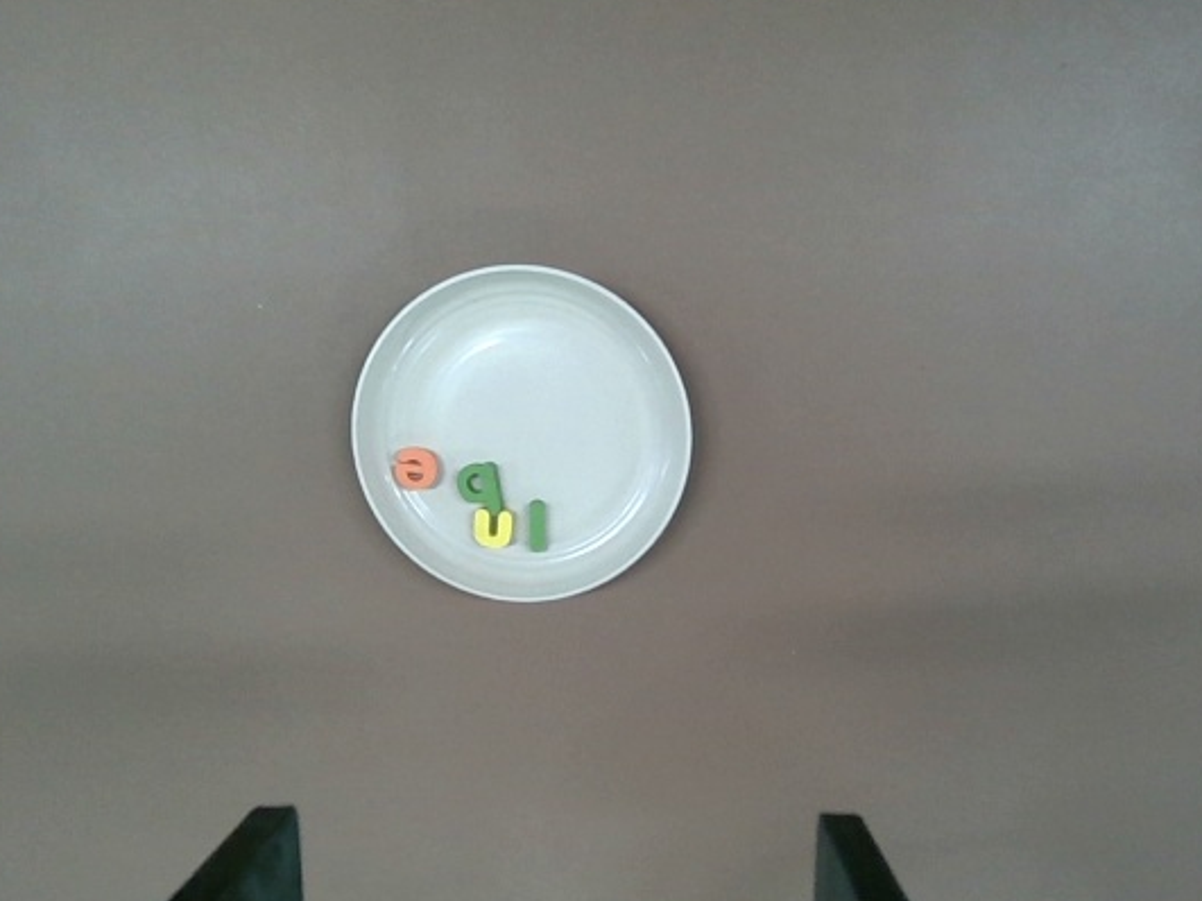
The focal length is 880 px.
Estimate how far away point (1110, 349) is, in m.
0.52
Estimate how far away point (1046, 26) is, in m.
0.48
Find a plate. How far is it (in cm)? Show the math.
Position in the image: (539, 397)
Edge pixels: (354, 433), (691, 433)
Size in pixels = 691 - 354 = 337 px
Physical size ~ 19.8 cm
Depth = focal length * physical size / size in pixels = 880 * 19.8 / 337 = 51.7 cm
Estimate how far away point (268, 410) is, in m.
0.54
